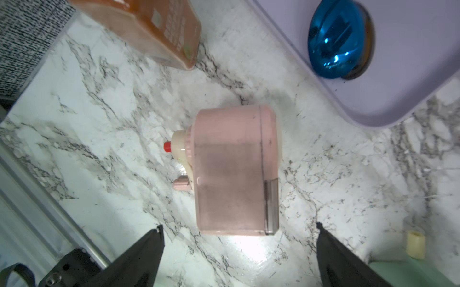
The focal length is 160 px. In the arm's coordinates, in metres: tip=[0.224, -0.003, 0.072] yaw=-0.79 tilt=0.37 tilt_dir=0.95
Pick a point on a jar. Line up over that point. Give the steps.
Jar: pixel (149, 30)
Where the gripper would land: (237, 219)
Error right in the image ≈ -0.054 m
Error up in the image ≈ 0.116 m
Image right, in the arm's axes = (cos(yaw), sin(yaw)) = (cos(-0.79), sin(-0.79)) = (0.704, -0.710)
Image up, in the arm's axes = (-sin(yaw), cos(yaw)) = (0.710, 0.704)
Move = error right × image right + error up × image up = -0.054 × (0.704, -0.710) + 0.116 × (0.710, 0.704) = (0.044, 0.120) m
Target = tip + move = (0.224, -0.003) + (0.044, 0.120) = (0.268, 0.117) m
Distance to move = √(0.044² + 0.120²) = 0.128 m
Lined up to begin with (within 0.02 m)? 0.128 ≥ 0.02, so no
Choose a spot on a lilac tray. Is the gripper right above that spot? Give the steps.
Lilac tray: pixel (411, 82)
Where the gripper would land: (237, 219)
Error right in the image ≈ 0.147 m
Error up in the image ≈ 0.098 m
Image right, in the arm's axes = (cos(yaw), sin(yaw)) = (cos(-0.79), sin(-0.79)) = (0.704, -0.710)
Image up, in the arm's axes = (-sin(yaw), cos(yaw)) = (0.710, 0.704)
Move = error right × image right + error up × image up = 0.147 × (0.704, -0.710) + 0.098 × (0.710, 0.704) = (0.173, -0.035) m
Target = tip + move = (0.224, -0.003) + (0.173, -0.035) = (0.397, -0.038) m
Distance to move = √(0.173² + (-0.035)²) = 0.177 m
Lined up (within 0.02 m)? 0.177 ≥ 0.02, so no
